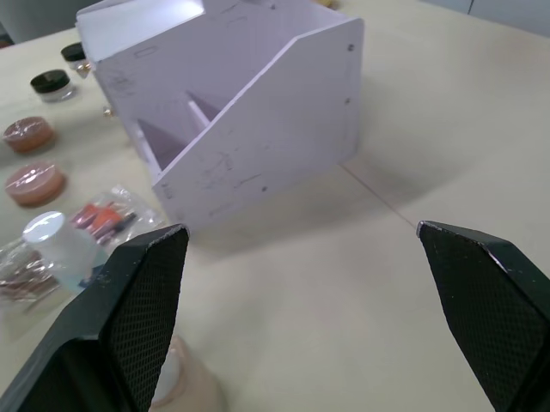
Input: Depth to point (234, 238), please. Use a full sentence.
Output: From where the picture was taken, point (234, 238) is about 29.5 cm away.
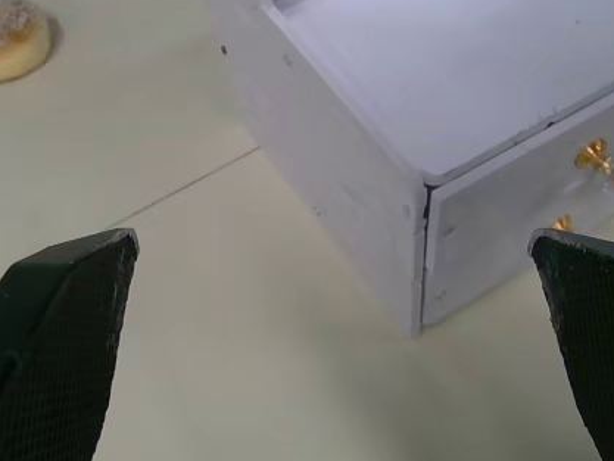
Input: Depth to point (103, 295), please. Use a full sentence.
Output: From where the picture was taken, point (103, 295) is about 8.4 cm away.
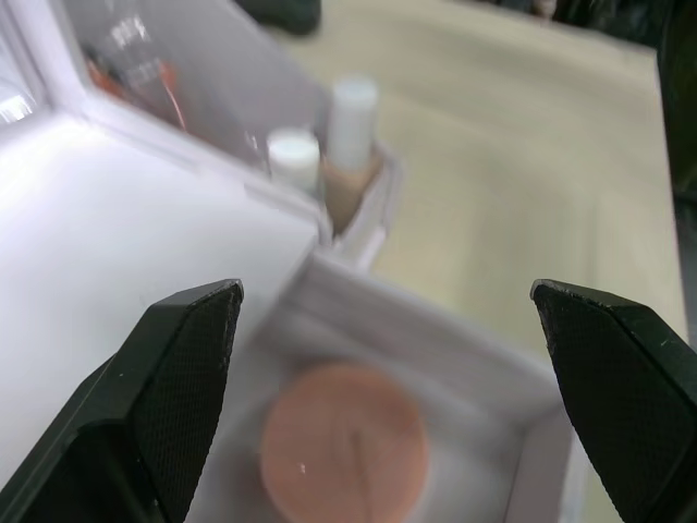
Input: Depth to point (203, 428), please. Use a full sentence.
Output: From where the picture was taken, point (203, 428) is about 7.7 cm away.
